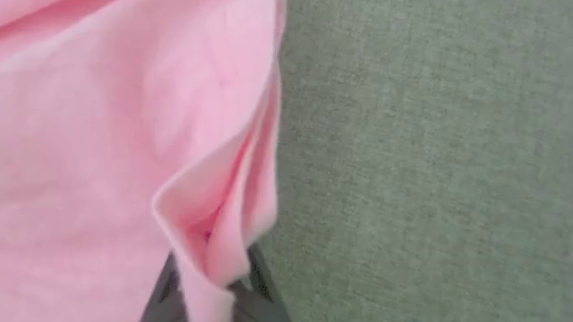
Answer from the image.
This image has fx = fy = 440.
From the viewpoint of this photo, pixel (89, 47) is 0.14m away.
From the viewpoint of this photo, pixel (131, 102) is 0.14m away.
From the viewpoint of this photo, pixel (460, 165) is 0.15m away.
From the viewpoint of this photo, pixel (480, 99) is 0.16m away.
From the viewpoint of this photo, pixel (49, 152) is 0.14m away.
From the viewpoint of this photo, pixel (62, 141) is 0.14m away.
